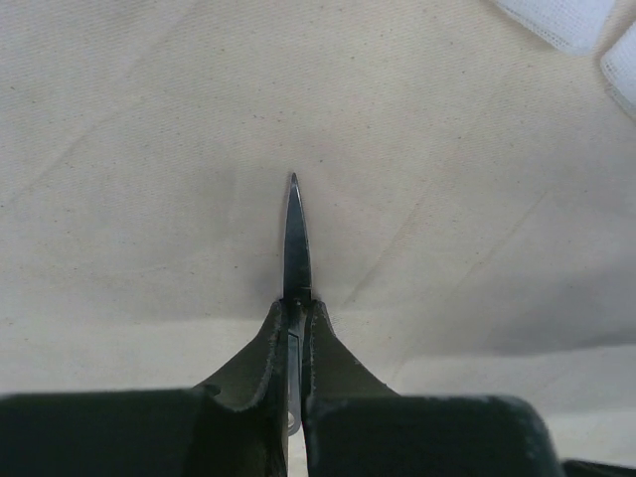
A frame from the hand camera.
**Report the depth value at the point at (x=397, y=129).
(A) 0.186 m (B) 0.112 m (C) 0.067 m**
B

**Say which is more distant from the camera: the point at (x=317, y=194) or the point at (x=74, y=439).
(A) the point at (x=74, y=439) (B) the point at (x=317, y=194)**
B

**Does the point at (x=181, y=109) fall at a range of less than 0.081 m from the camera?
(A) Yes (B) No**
B

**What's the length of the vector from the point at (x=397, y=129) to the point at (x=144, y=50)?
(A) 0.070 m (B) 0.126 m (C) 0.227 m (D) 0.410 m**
A

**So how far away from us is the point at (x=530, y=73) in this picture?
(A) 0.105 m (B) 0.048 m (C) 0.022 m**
A

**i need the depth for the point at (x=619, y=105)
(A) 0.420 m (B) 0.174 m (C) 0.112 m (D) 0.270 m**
C

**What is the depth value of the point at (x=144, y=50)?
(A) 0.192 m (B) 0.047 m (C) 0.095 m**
C

